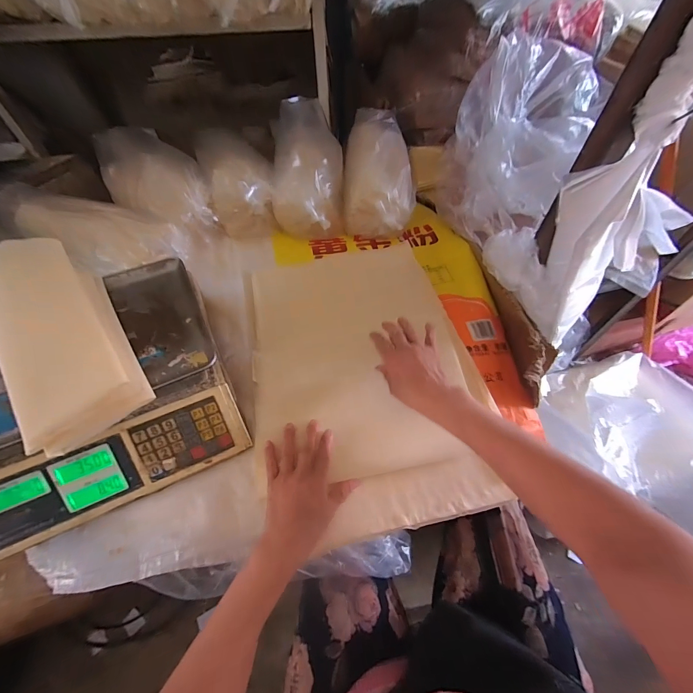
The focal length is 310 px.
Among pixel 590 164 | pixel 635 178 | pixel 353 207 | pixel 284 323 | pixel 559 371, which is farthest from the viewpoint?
pixel 559 371

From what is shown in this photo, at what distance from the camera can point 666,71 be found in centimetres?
31.8

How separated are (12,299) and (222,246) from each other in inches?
14.52

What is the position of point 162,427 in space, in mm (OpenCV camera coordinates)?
(-236, 103, 402)

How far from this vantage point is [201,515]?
39.4 centimetres

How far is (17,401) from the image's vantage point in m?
0.327

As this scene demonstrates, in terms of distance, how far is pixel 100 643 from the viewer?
726 mm

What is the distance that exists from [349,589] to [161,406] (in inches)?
13.94

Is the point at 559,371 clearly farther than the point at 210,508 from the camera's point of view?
Yes

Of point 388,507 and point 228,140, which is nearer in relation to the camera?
point 388,507

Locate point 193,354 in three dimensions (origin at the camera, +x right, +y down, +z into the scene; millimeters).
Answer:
(-207, 11, 423)

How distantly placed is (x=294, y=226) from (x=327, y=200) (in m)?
0.089

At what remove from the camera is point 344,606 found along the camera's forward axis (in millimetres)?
418

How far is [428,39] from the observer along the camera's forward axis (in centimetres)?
80.7

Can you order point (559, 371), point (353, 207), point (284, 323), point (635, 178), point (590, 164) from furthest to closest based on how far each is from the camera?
point (559, 371)
point (353, 207)
point (284, 323)
point (590, 164)
point (635, 178)

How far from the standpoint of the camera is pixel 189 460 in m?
0.414

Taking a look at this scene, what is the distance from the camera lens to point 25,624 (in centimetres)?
42.1

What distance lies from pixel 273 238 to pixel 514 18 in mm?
744

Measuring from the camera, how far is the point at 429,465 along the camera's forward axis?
439 millimetres

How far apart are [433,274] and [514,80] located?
0.405 meters

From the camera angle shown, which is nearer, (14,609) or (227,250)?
(14,609)

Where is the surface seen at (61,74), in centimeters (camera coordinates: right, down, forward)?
(-86.9, -83.0, 95.5)

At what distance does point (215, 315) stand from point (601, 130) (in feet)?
2.034
